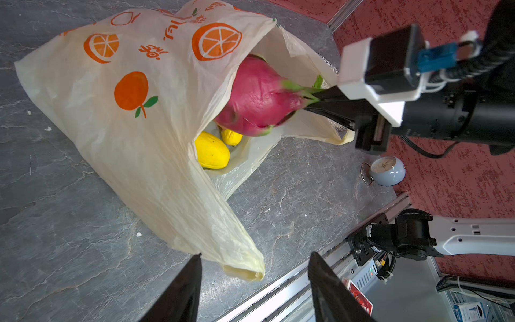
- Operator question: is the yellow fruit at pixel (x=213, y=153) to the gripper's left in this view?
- Yes
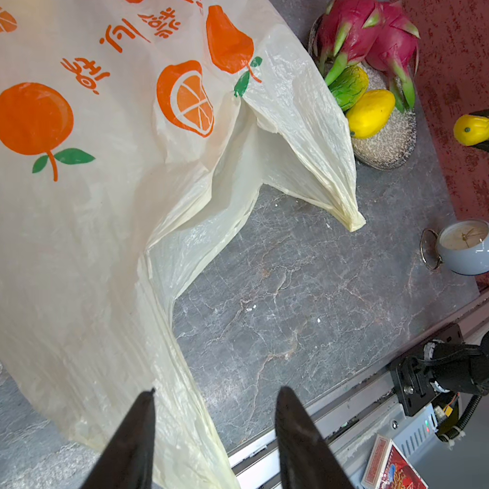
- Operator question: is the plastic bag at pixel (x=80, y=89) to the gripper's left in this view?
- Yes
